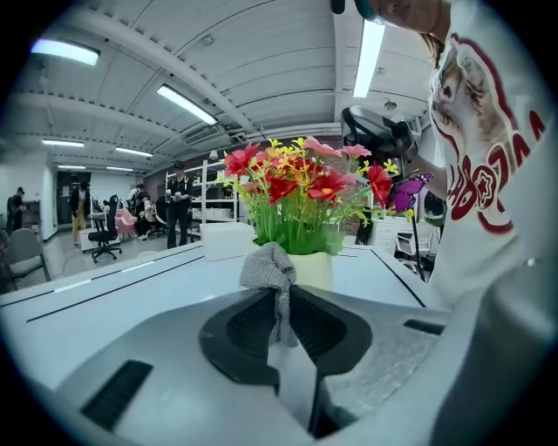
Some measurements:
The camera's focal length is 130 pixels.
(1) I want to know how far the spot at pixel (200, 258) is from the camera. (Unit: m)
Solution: 0.28
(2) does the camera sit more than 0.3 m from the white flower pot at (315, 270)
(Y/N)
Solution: N
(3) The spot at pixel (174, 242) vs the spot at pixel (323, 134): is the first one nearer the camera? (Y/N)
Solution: Y
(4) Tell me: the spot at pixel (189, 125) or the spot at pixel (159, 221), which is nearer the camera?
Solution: spot at pixel (189, 125)
